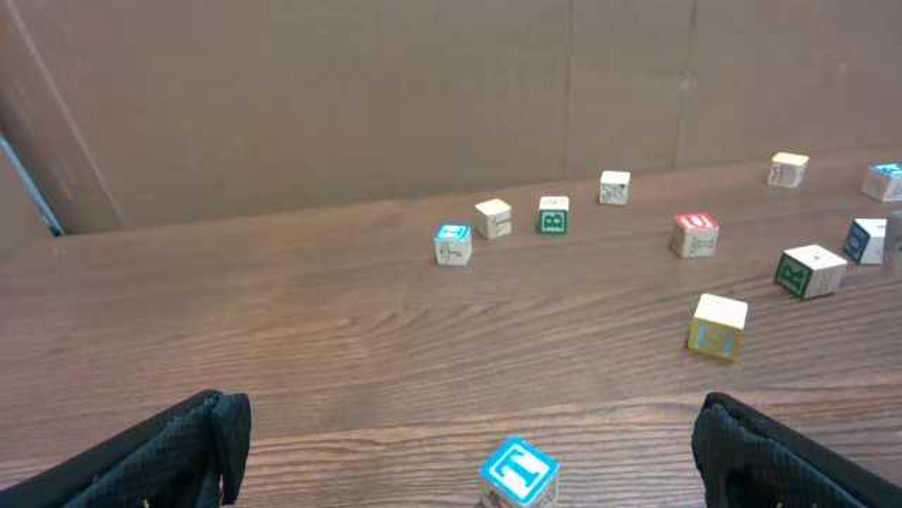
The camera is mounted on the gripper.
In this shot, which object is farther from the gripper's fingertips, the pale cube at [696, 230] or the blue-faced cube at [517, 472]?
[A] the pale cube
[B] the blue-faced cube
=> A
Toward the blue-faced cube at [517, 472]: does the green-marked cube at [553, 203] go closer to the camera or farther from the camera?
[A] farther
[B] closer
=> B
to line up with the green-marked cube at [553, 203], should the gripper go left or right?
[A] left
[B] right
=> B
